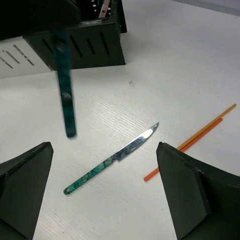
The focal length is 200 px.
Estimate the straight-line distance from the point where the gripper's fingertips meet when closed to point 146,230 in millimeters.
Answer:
261

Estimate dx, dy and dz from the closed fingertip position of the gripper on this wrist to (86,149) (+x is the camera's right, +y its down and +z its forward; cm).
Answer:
(-5.8, 4.2, 25.9)

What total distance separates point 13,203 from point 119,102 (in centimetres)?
36.0

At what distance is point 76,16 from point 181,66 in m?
0.354

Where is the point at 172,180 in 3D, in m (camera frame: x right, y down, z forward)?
(0.031, 0.035, 0.118)

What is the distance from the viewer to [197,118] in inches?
15.51

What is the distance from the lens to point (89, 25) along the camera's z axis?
0.356 meters

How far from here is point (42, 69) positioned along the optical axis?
0.489 m

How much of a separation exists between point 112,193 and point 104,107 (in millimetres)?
181

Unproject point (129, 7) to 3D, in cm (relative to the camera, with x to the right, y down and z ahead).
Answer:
(2.5, -30.4, 53.1)

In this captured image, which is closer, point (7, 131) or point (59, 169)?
point (59, 169)

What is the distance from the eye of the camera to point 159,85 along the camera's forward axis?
17.05 inches

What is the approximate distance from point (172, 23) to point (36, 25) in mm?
442

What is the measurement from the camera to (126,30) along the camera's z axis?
0.496 meters

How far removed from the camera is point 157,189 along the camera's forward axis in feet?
1.181

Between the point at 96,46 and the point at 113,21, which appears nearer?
the point at 113,21

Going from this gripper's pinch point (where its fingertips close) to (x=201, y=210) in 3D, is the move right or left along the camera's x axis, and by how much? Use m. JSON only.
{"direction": "right", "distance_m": 0.046}

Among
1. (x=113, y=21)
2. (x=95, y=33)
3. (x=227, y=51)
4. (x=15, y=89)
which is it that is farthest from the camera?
(x=15, y=89)

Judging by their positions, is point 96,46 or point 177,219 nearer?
point 177,219

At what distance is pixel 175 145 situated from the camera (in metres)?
0.383

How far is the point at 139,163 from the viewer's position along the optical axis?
0.382 m

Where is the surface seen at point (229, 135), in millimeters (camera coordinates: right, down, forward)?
(199, 28, 374)

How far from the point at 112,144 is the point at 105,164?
4.3 cm

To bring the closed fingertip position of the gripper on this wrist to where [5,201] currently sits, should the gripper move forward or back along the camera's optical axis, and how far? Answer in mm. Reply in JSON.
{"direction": "back", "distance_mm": 70}

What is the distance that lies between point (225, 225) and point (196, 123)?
0.342 metres

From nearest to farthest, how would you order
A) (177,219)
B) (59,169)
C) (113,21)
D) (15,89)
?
(177,219) → (113,21) → (59,169) → (15,89)

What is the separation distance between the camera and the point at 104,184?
1.239ft
